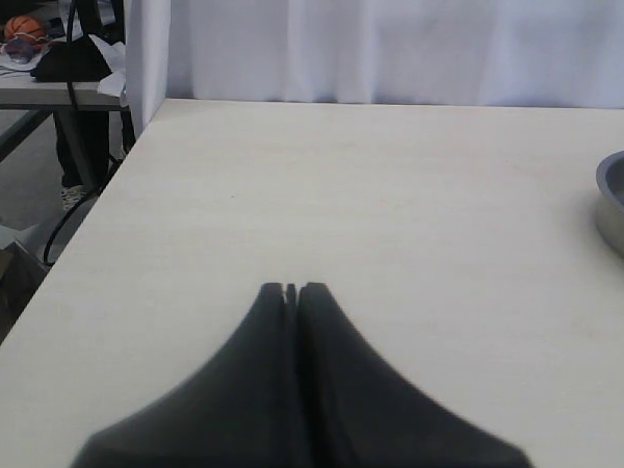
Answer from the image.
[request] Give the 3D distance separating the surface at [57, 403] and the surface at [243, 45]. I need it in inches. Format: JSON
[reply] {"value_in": 18.8}
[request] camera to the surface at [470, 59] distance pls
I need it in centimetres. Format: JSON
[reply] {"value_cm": 63.0}
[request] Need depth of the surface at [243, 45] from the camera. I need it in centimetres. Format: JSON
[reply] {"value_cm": 64.3}
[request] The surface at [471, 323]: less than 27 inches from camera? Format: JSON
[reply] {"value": true}
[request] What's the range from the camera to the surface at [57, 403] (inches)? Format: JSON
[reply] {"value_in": 12.5}
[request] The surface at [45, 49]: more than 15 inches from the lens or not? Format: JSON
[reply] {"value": true}
